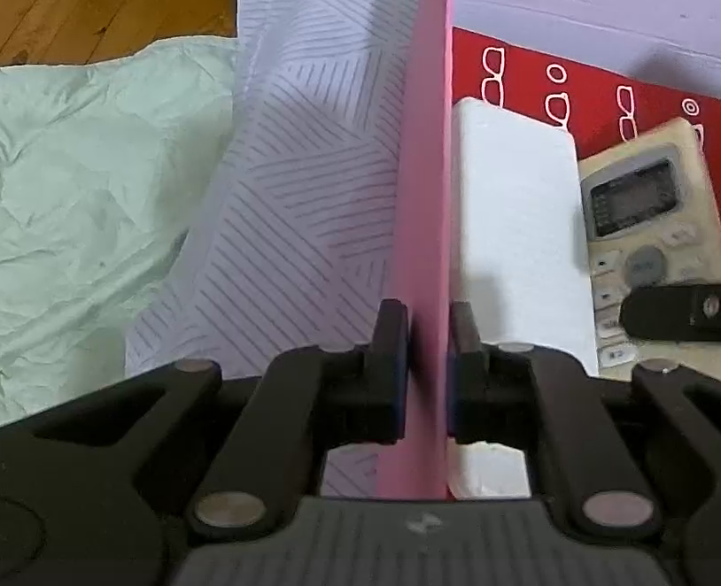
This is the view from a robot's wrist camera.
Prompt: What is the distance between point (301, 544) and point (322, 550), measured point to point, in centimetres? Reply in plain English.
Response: Point (322, 550) lies at a distance from point (301, 544) of about 0.2 cm.

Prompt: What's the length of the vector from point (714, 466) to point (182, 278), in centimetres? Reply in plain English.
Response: The distance separating point (714, 466) and point (182, 278) is roughly 23.0 cm.

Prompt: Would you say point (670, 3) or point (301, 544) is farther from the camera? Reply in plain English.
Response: Comparing point (670, 3) with point (301, 544), the object at greater depth is point (670, 3).

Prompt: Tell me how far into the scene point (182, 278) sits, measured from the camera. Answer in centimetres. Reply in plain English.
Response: By my estimate, point (182, 278) is 26.5 cm from the camera.

